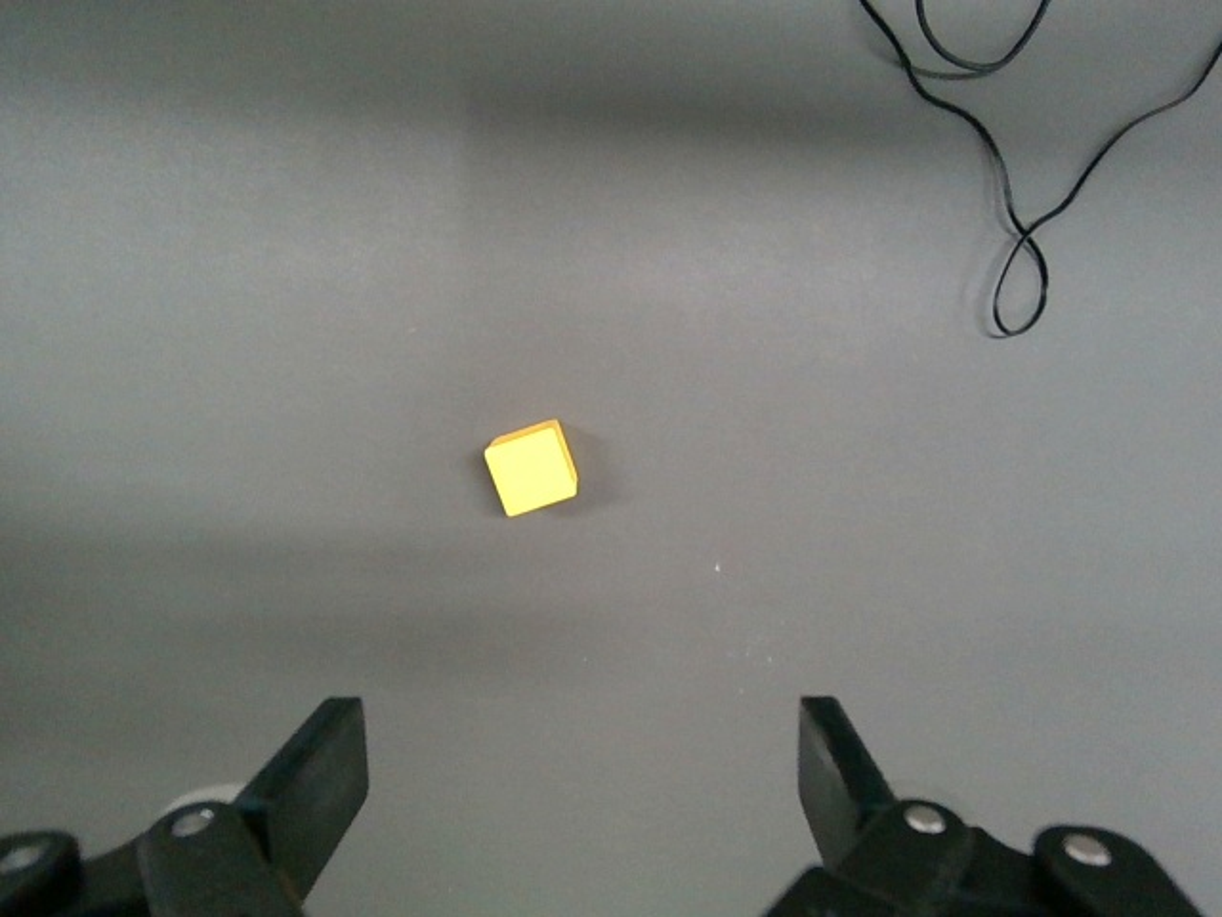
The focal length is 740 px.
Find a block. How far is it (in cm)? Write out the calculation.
Pixel: (531, 467)
Opposite edges: (519, 430), (544, 504)
Apparent size = √((544 − 519)² + (504 − 430)²) = 78 px
Real size ≈ 5.3 cm
Distance from the camera = focal length × real size ÷ apparent size = 740 × 5.3 ÷ 78 = 50.3 cm
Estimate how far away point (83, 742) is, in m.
0.57
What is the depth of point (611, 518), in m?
0.56
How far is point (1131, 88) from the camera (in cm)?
52.1
